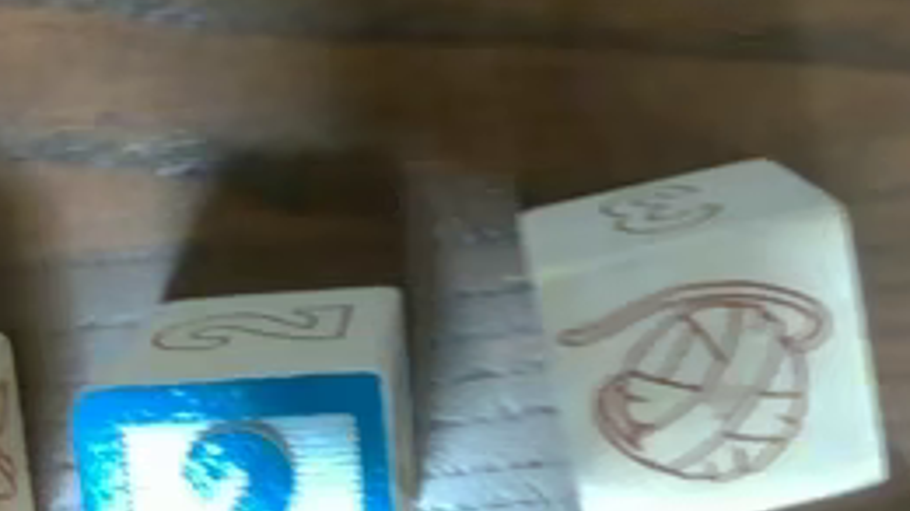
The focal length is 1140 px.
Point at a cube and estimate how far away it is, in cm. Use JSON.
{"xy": [694, 278], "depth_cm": 10.6}
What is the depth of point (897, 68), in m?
0.134
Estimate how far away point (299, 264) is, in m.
0.135
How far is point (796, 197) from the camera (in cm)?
11.2
